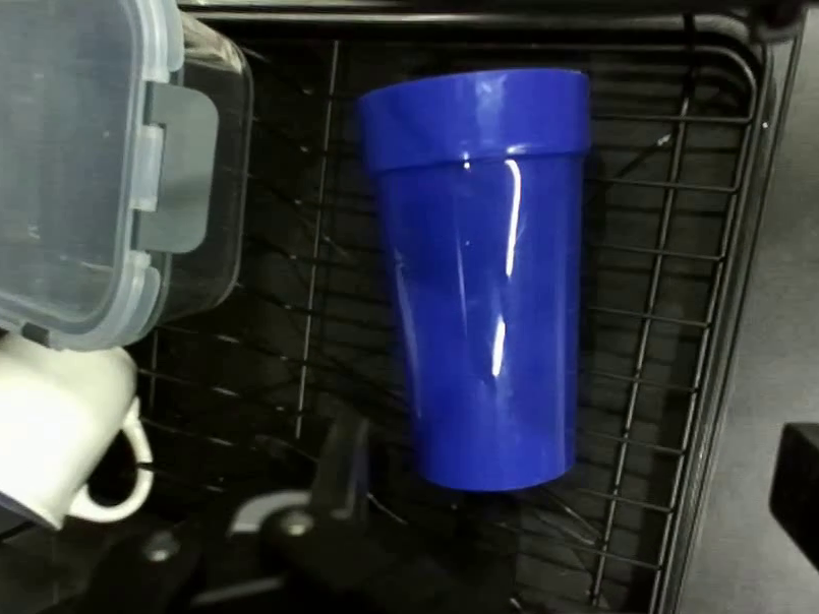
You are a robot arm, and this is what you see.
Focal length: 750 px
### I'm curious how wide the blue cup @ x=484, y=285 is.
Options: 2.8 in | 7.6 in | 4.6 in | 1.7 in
2.8 in

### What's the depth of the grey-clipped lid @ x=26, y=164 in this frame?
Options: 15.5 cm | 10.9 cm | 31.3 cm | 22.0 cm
31.3 cm

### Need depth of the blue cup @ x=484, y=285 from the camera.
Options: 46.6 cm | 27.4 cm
27.4 cm

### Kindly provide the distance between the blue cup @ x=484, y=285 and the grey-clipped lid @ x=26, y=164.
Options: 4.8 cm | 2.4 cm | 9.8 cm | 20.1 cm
20.1 cm

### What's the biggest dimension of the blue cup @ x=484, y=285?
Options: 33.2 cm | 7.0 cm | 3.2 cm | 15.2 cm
15.2 cm

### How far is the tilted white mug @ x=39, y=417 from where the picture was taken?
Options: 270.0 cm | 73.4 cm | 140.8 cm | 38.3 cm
38.3 cm

